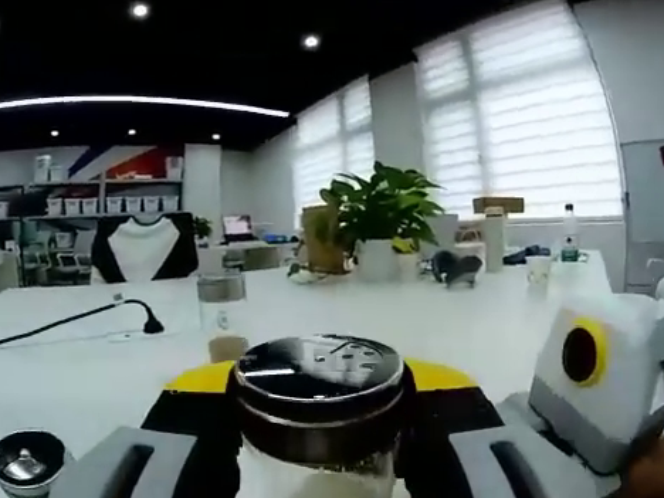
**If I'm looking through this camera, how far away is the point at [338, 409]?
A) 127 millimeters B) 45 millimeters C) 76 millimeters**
C) 76 millimeters

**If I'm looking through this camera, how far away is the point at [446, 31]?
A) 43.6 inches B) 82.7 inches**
B) 82.7 inches

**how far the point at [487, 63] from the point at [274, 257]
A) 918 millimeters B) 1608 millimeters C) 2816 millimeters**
C) 2816 millimeters

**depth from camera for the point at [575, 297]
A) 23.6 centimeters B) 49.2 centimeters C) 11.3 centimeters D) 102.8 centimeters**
B) 49.2 centimeters

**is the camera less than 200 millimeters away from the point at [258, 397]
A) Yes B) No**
A) Yes

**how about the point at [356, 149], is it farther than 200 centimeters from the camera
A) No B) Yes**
B) Yes

